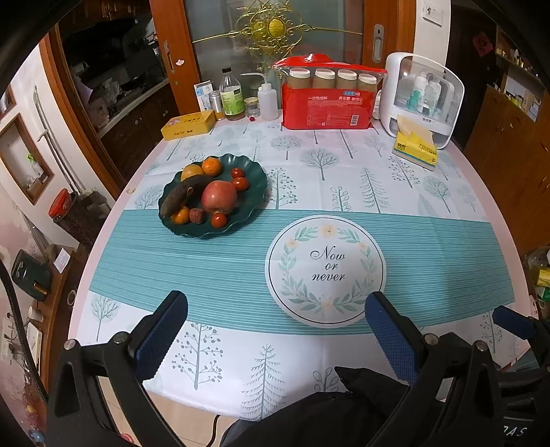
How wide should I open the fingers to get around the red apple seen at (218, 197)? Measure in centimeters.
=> About 6.4 cm.
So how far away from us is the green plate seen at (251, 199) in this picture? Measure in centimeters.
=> About 41.4 cm.
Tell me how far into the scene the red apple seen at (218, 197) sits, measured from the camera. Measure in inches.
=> About 14.0 in.
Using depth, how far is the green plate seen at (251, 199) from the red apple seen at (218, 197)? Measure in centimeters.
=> About 7.7 cm.
